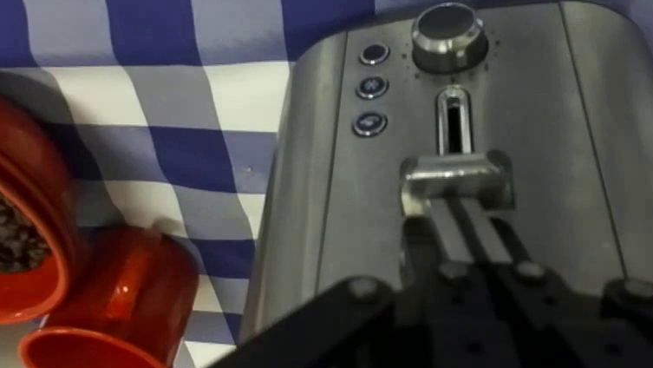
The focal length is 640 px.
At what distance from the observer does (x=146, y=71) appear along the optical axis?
1.031ft

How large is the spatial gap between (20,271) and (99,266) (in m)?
0.049

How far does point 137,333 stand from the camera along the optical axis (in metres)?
0.350

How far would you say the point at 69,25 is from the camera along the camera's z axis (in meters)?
0.302

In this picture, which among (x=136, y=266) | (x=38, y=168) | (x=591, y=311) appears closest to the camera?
(x=591, y=311)

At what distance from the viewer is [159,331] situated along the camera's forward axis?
0.364m

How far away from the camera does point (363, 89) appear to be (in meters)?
0.234

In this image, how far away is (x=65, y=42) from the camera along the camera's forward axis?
310 mm

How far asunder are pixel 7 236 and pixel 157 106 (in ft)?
0.382

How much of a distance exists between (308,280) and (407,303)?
6.8 cm

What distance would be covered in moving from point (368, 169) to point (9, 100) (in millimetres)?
224

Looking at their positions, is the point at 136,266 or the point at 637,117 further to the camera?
the point at 136,266

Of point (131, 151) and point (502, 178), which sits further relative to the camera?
point (131, 151)

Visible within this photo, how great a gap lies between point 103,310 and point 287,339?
272 millimetres

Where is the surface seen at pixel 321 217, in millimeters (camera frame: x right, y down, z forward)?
(-2, 11, 204)

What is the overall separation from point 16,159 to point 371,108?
17.1 cm

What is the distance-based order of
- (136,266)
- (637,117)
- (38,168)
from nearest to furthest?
1. (637,117)
2. (38,168)
3. (136,266)

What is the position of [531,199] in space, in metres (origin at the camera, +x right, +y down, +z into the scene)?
(0.060, 0.004, 0.185)

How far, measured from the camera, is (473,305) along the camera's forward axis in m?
0.117

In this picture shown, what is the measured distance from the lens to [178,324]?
0.385 meters

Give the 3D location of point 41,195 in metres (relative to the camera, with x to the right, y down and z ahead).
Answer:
(-0.132, 0.005, 0.296)

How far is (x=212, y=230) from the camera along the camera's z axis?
39.0 cm

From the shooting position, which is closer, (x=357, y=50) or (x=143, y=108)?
(x=357, y=50)
